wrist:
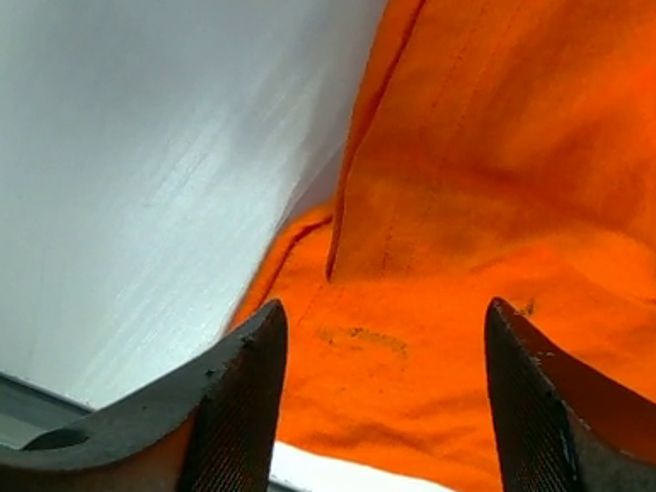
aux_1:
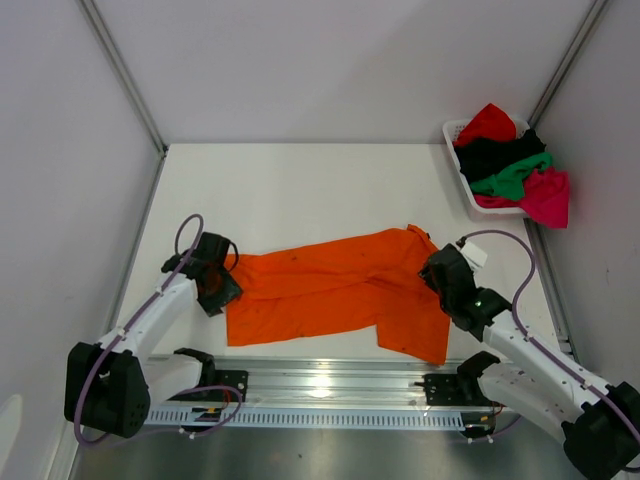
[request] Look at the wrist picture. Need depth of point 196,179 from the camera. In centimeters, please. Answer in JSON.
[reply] {"result_cm": 17.6}
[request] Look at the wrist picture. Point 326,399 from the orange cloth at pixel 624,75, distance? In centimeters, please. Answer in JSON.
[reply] {"result_cm": 13.2}
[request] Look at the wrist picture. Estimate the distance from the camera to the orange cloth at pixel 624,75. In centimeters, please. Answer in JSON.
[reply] {"result_cm": 15.1}
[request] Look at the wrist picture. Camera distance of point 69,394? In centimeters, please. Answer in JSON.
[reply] {"result_cm": 21.7}
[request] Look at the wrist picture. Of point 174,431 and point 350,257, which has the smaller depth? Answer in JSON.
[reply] {"result": "point 174,431"}
